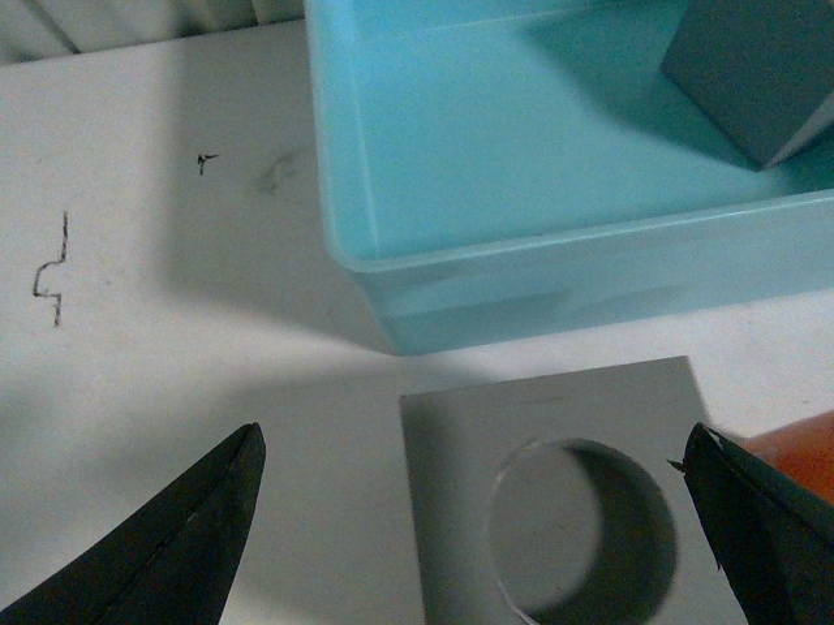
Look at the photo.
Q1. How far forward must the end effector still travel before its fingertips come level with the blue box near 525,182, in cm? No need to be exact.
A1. 21cm.

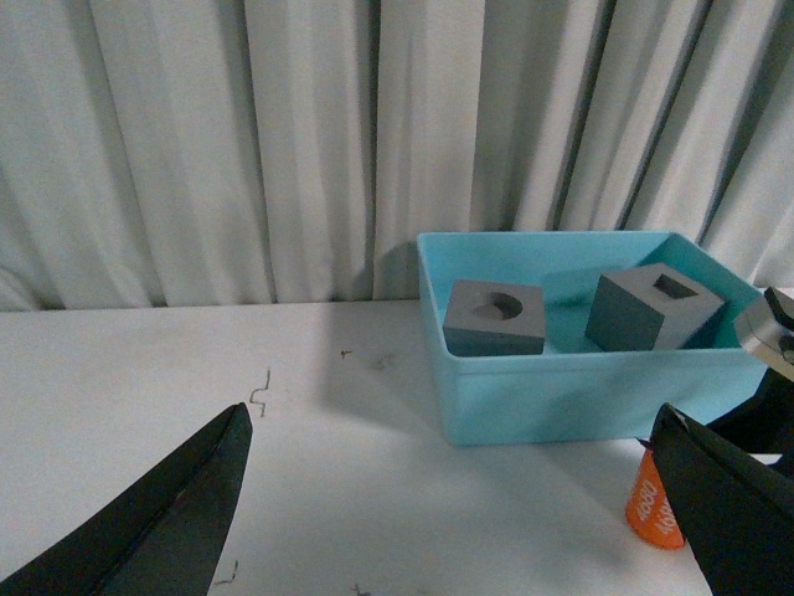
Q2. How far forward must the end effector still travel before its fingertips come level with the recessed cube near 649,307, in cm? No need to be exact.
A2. 33cm.

